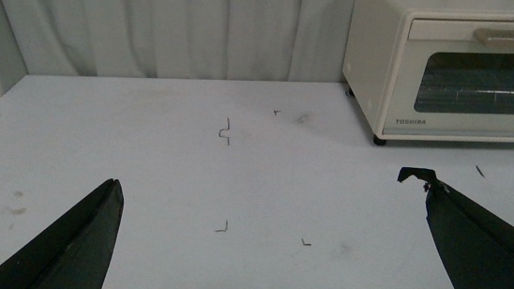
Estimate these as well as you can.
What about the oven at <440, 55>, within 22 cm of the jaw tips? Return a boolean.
False
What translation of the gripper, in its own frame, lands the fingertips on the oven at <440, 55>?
Right by 24.2 cm, down by 10.6 cm, forward by 34.0 cm
